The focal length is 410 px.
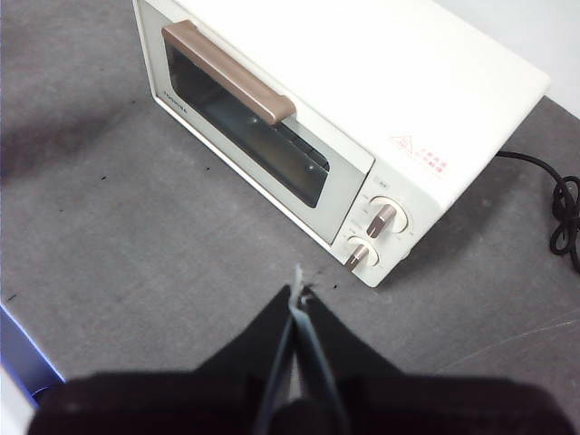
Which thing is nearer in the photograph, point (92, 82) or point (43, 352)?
point (43, 352)

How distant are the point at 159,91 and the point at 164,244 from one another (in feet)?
0.62

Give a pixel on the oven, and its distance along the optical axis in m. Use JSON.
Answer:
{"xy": [344, 101], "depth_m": 0.323}

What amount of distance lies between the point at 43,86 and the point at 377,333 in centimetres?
52.1

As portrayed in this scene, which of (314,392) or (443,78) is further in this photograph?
(443,78)

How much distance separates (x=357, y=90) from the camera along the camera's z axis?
0.33 meters

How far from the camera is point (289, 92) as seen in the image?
33.1 cm

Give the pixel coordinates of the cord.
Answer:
(566, 213)

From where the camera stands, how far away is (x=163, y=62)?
44.8 centimetres

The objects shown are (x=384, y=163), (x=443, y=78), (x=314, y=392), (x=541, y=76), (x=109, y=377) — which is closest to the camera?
(x=109, y=377)

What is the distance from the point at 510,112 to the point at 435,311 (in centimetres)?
23.3

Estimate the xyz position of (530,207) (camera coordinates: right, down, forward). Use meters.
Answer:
(0.324, -0.011, 0.569)

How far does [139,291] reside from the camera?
428 mm

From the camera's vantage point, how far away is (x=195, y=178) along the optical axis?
0.51 metres

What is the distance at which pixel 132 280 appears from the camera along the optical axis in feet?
1.42

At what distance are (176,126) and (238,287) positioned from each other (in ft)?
0.78

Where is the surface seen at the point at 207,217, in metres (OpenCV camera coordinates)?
(-0.106, 0.001, 0.482)

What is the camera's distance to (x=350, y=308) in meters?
0.46

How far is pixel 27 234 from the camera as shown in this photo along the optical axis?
1.433 feet
